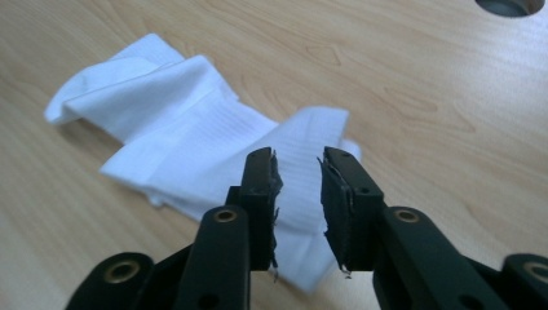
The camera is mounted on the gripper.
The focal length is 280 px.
<question>How far from the point at 534,94 is the white socks at 194,129?
[a] 34 cm [b] 22 cm [c] 50 cm [d] 75 cm</question>
<answer>[b]</answer>
<question>Tell me how far it is between the point at 379,67 and the point at 167,63.
[a] 16 cm [b] 27 cm</question>
<answer>[a]</answer>
<question>What's the as-the-crow-flies distance from the point at 281,110 to the point at 385,239?
[a] 27 cm [b] 7 cm [c] 53 cm [d] 14 cm</question>
<answer>[d]</answer>
<question>i need the depth for the white socks at 194,129
[a] 40 cm [b] 9 cm [c] 85 cm [d] 19 cm</question>
<answer>[d]</answer>
<question>quick q: the point at 358,240 farther from cam than the point at 379,67?
[a] No [b] Yes</question>
<answer>[a]</answer>
